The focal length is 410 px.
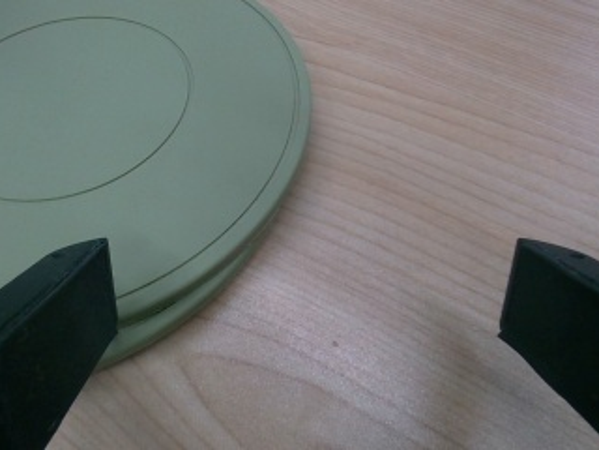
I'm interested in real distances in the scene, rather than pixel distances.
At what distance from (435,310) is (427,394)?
0.074 feet

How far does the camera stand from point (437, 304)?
0.116 metres

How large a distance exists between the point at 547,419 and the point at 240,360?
0.077m

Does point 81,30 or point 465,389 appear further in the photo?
point 81,30

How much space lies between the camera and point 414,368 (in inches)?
4.22

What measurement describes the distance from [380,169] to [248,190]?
5.0 centimetres

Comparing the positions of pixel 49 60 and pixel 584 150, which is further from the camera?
pixel 584 150

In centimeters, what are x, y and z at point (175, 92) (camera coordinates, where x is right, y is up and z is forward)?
(-3.7, 3.9, 11.8)

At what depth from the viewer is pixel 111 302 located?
78 millimetres

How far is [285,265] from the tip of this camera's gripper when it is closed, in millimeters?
10

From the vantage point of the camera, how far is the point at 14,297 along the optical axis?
0.057m

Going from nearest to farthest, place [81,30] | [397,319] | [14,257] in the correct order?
1. [14,257]
2. [397,319]
3. [81,30]

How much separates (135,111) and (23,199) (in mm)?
38

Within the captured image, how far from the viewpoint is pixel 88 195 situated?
0.319 ft

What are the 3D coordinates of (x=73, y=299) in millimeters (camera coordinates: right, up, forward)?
(-38, -12, 65)

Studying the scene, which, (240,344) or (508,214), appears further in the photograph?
(508,214)

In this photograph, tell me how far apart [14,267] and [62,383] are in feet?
0.129

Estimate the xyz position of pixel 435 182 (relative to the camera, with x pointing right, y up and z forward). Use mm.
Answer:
(44, 14, 137)

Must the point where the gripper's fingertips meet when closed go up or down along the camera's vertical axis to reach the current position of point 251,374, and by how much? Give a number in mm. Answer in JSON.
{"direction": "down", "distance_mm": 32}

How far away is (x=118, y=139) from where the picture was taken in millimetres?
106

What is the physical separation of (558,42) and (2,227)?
0.210 metres

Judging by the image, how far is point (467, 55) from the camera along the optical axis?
168 mm

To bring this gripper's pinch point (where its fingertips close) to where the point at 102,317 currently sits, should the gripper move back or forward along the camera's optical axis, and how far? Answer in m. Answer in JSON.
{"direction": "back", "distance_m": 0.039}

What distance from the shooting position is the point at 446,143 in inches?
5.71

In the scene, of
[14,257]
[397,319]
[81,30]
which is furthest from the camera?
[81,30]

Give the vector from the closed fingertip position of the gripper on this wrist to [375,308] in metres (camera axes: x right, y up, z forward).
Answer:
(0.020, -0.017, 0.002)

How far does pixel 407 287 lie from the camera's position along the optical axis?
11.8 centimetres
